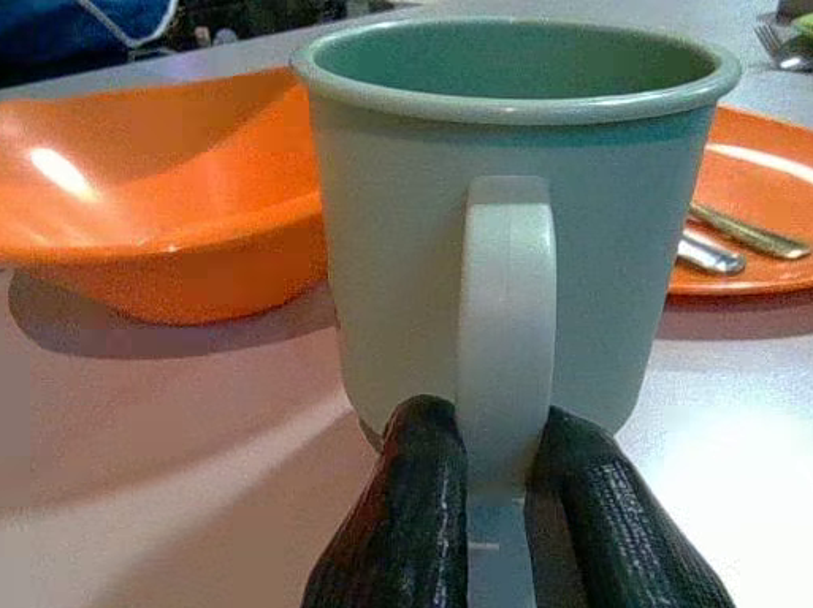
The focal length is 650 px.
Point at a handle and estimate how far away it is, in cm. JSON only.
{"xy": [507, 269], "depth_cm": 8.6}
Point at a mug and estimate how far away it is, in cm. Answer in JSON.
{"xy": [511, 159], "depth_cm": 10.1}
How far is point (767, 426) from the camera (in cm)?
17.8
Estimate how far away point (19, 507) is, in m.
0.167
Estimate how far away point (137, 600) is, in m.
0.143
